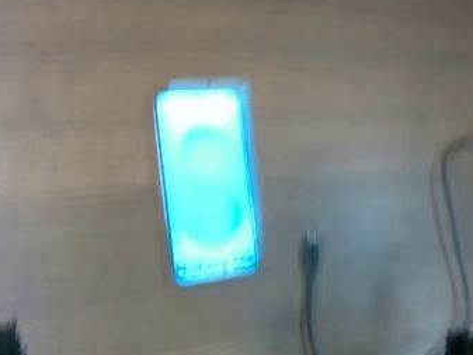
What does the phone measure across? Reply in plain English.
The span of the phone from edge to edge is 7.7 cm.
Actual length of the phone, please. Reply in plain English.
End to end, the phone spans about 15.8 cm.
